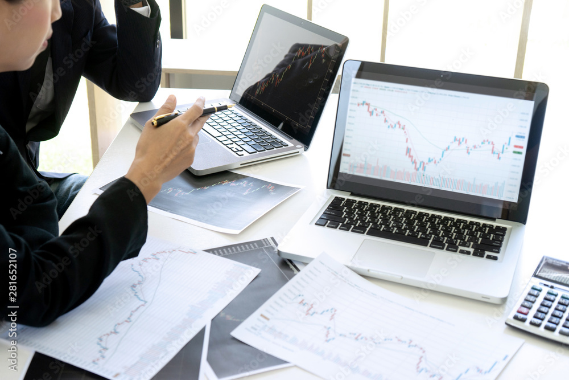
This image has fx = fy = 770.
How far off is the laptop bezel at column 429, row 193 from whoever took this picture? 1171 millimetres
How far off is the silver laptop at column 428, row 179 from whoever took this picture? 1171 millimetres
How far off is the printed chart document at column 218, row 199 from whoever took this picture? 1244 millimetres
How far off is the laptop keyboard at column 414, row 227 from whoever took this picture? 1131 millimetres
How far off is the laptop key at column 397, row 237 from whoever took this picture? 1113 millimetres
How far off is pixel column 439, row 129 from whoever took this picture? 1160 millimetres
